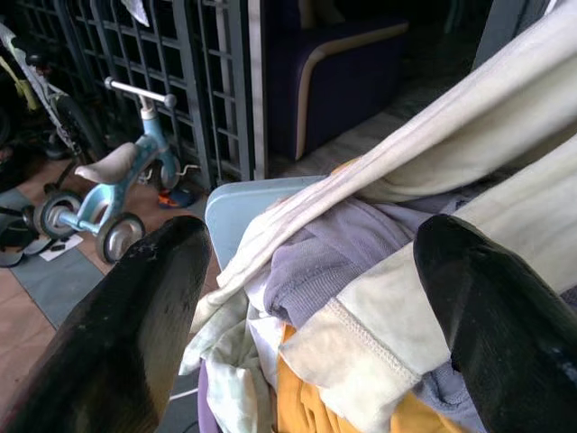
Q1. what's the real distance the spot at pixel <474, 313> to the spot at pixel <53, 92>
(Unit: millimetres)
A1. 1723mm

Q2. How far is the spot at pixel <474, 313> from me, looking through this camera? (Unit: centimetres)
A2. 7.3cm

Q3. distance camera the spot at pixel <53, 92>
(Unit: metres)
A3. 1.423m

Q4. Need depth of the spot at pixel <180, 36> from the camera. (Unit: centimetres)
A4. 113.5cm

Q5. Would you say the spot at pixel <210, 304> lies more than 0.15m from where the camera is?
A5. yes

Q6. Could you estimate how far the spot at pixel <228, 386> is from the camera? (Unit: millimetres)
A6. 263mm

